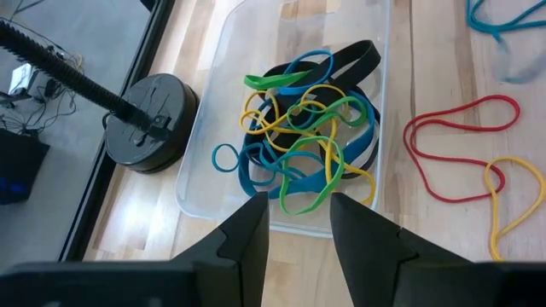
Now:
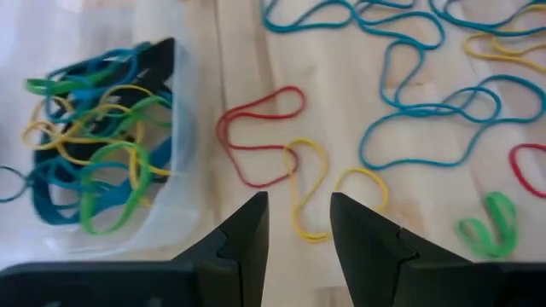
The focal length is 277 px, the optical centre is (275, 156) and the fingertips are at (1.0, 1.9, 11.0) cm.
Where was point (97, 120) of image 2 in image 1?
[295, 114]
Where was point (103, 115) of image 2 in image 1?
[303, 110]
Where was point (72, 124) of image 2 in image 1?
[278, 115]
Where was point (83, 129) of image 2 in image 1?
[288, 120]
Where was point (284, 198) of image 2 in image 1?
[480, 220]
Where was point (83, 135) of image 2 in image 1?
[287, 126]
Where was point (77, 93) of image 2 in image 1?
[281, 89]
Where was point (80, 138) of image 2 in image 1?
[284, 128]
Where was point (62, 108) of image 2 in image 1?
[268, 101]
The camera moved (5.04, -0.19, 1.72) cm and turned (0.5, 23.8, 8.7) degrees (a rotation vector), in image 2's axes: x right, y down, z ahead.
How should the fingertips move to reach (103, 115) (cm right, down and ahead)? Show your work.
In image 1: (303, 110)
Lens distortion: small
With the camera's turn undone = (303, 110) rotated by (-0.5, -23.8, -8.7) degrees = (178, 115)
Parallax in x = 178 - 103 = 75 px
Pixels from centre = 178 - 275 = -97 px
Depth = (focal length * move right - pixels from centre * move ahead) / parallax = (277 * 5.04 - (-97) * 1.72) / 75 = (1396.08 - (-166.84)) / 75 = 1562.92 / 75 = 20.8 cm
Right of the camera = (x - centre x) * depth / focal length = (103 - 275) * 20.8 / 277 = -12.9 cm
Down from the camera = (y - centre y) * depth / focal length = (115 - 156) * 20.8 / 277 = -3.1 cm
From the fingertips = (right, down, depth) - fingertips = (-12.9, -3.1, 20.8) - (1.0, 1.9, 11.0) = (-13.9, -5.0, 9.8) cm
Would the fingertips close on that exact spot? no
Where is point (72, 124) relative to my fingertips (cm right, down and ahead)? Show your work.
In image 1: (278, 115)
Lens distortion: small
With the camera's turn undone = (278, 115) rotated by (-0.5, -23.8, -8.7) degrees = (150, 123)
Parallax in x = 150 - 72 = 78 px
Pixels from centre = 150 - 275 = -125 px
Depth = (focal length * move right - pixels from centre * move ahead) / parallax = (277 * 5.04 - (-125) * 1.72) / 78 = (1396.08 - (-215)) / 78 = 1611.08 / 78 = 20.7 cm
Right of the camera ~ -15.3 cm
Down from the camera ~ -2.4 cm
From the fingertips = (right, down, depth) - fingertips = (-15.3, -2.4, 20.7) - (1.0, 1.9, 11.0) = (-16.3, -4.3, 9.7) cm
Would the fingertips close on that exact spot? no
